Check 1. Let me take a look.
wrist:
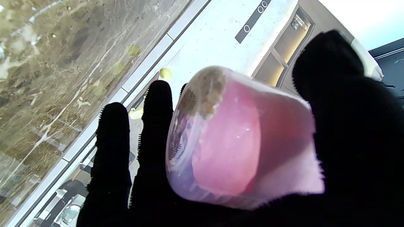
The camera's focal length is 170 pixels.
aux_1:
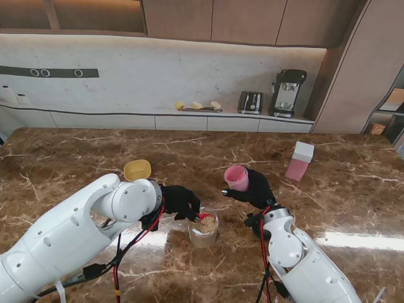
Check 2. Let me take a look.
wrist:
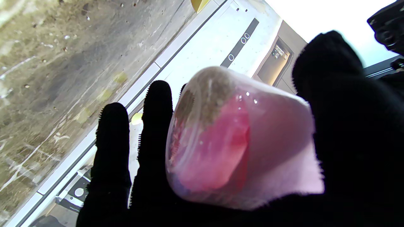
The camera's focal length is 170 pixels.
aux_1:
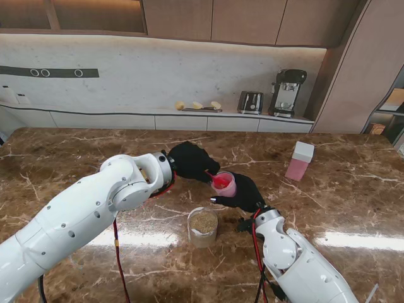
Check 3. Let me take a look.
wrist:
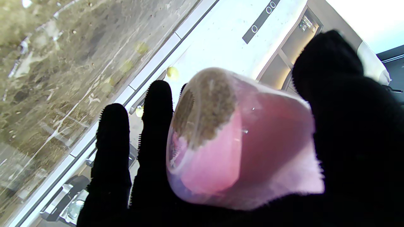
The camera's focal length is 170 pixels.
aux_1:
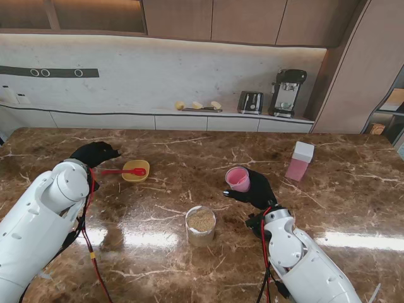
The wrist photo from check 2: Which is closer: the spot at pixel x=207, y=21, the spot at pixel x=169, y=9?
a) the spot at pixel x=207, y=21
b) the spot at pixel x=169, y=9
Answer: b
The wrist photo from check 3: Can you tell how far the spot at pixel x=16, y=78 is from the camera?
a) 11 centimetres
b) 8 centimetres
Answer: a
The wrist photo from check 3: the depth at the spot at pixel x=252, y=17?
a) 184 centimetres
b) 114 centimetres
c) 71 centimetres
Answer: c
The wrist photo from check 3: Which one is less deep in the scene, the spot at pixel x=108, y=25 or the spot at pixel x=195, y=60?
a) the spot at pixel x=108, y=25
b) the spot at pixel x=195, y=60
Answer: a
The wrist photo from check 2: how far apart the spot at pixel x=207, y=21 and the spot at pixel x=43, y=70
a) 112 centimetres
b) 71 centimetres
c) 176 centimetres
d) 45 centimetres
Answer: b
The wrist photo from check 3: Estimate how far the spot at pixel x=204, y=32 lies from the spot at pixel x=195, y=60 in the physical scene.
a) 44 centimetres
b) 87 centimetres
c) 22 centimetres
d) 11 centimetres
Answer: d
